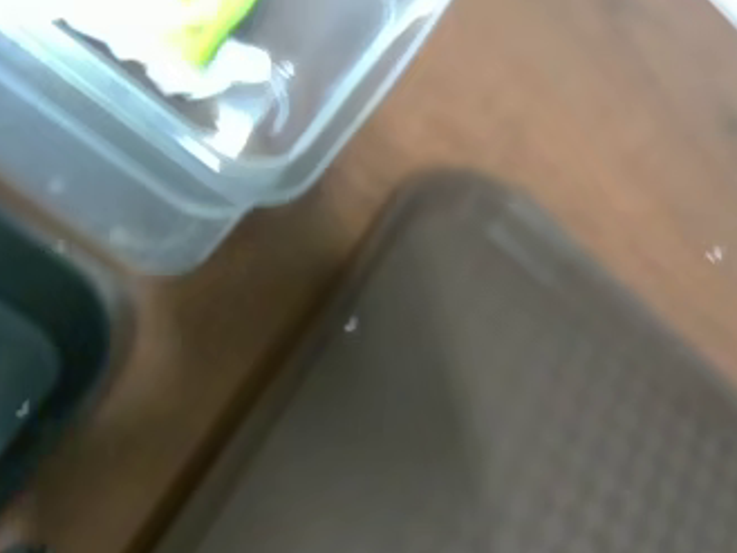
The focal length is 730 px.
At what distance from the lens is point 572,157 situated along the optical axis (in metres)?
0.383

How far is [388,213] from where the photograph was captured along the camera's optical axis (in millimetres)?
310

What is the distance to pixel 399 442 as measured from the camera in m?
0.275

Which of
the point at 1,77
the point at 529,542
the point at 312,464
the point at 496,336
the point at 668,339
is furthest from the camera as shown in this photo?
the point at 668,339

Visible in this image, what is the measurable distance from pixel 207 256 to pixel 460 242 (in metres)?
0.120

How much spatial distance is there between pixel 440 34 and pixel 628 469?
0.229 metres

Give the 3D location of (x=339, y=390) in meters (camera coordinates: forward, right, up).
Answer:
(0.271, -0.011, -0.043)

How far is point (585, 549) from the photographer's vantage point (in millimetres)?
297

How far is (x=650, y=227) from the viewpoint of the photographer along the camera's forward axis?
15.46 inches

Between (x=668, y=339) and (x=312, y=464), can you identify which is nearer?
(x=312, y=464)

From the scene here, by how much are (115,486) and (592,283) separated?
23.5 centimetres

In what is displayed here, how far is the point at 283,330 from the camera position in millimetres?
271

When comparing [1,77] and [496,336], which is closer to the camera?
[1,77]

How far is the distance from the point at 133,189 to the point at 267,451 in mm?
100

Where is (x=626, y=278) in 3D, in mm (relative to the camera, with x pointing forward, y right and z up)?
(368, 132, -1)

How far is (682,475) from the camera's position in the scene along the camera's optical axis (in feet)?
1.104

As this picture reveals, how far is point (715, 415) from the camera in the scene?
360 millimetres

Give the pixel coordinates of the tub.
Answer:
(352, 75)
